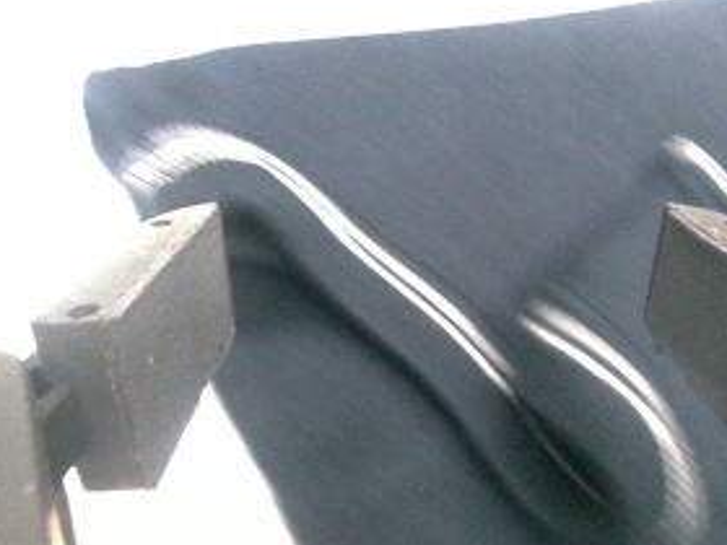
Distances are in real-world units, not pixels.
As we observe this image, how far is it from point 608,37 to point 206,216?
22.0cm

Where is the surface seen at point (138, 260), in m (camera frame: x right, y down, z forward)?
(-0.032, -0.002, 0.083)

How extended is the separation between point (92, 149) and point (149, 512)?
0.11 metres

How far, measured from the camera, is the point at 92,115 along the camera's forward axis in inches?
7.24

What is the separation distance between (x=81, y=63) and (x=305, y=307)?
11.6 centimetres

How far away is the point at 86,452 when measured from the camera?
2.89 inches

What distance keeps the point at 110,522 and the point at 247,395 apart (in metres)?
0.04

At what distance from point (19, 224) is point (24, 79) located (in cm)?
5.8

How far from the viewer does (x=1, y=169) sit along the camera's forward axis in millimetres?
169

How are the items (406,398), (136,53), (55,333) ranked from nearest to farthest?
(55,333)
(406,398)
(136,53)

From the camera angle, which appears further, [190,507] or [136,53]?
[136,53]

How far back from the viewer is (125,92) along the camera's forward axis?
189 mm

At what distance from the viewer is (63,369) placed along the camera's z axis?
71 mm

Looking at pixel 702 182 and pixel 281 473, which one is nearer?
pixel 281 473

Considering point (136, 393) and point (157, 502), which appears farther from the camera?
point (157, 502)

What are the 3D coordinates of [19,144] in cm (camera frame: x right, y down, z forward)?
(-10.1, -3.8, 17.5)

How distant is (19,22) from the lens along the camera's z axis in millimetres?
202

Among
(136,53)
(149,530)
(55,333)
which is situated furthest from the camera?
(136,53)

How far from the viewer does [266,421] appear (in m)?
0.15

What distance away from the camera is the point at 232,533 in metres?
0.13

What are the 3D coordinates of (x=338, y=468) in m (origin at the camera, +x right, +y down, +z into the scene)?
(-0.006, 0.050, 0.144)

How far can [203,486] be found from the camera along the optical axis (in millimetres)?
133
